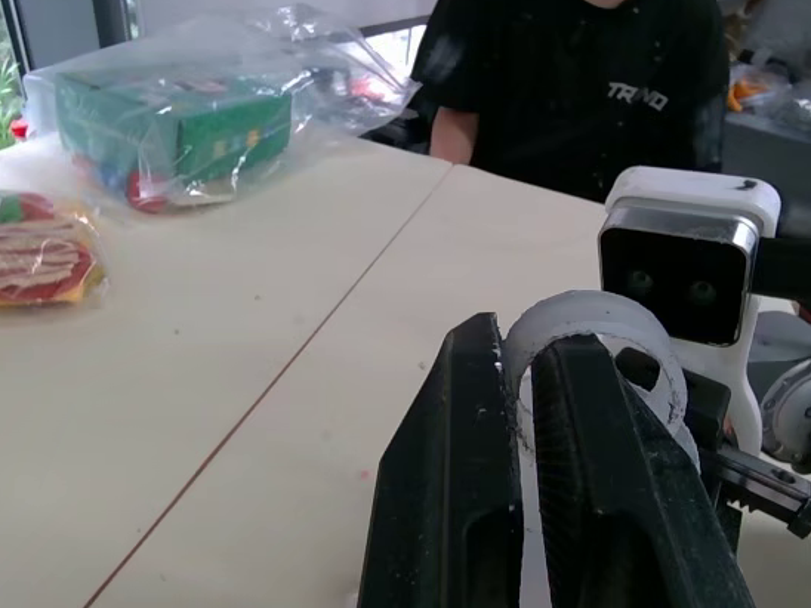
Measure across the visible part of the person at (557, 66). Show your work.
Physical size ≈ 47.5 cm
Endpoints: (413, 66), (728, 66)
Size in the image = 728 - 413 = 315 px
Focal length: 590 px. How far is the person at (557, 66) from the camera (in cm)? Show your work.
Depth = focal length · physical size / size in the image = 590 · 47.5 / 315 = 89.0 cm
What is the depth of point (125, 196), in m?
0.465
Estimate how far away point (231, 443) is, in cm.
31.0
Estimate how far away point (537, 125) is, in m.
0.904
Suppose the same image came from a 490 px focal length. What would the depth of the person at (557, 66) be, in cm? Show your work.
Depth = focal length · physical size / size in the image = 490 · 47.5 / 315 = 73.9 cm
